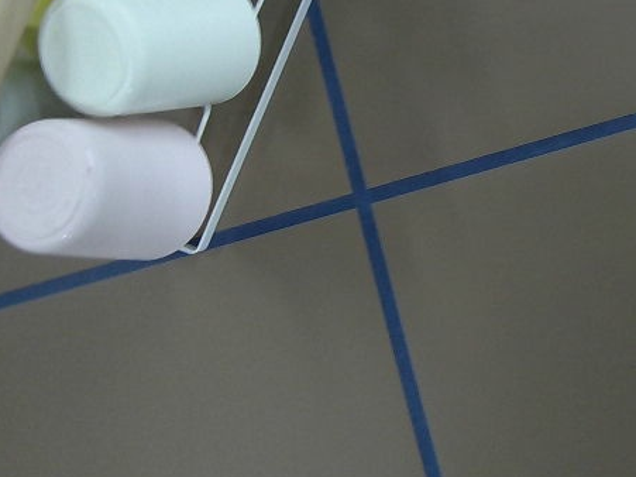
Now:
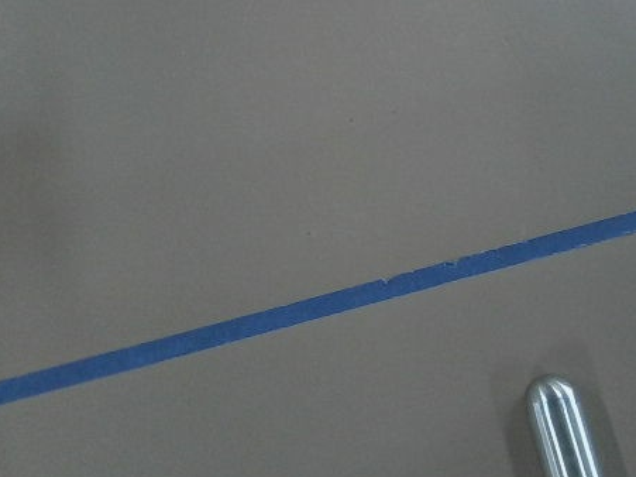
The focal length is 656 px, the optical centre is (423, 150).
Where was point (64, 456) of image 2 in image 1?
[494, 212]
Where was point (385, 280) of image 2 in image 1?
out of view
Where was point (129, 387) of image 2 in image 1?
[532, 169]
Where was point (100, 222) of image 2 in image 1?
[500, 60]
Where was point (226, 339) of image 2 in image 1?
[594, 136]
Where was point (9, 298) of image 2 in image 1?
[445, 113]
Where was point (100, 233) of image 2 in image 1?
[501, 68]
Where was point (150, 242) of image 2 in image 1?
[536, 72]
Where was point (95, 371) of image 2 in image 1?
[508, 159]
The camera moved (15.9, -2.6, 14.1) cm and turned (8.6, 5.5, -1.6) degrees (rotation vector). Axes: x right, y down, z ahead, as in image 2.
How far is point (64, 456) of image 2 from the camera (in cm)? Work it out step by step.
In image 1: (494, 212)
Lens distortion: small
With the camera's turn undone = (494, 212) rotated by (-8.6, -5.5, 1.6) degrees = (428, 314)
Disparity in x = 428 - 64 = 364 px
Pixels from centre = 428 - 423 = 5 px
Depth = (focal length * move right - pixels from centre * move ahead) / disparity = (656 * 15.9 - 5 * 14.1) / 364 = (10430.4 - 70.5) / 364 = 10359.9 / 364 = 28.5 cm
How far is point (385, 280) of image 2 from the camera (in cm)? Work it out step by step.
In image 1: out of view, so can't triangulate
Estimated depth ~ 30.5 cm
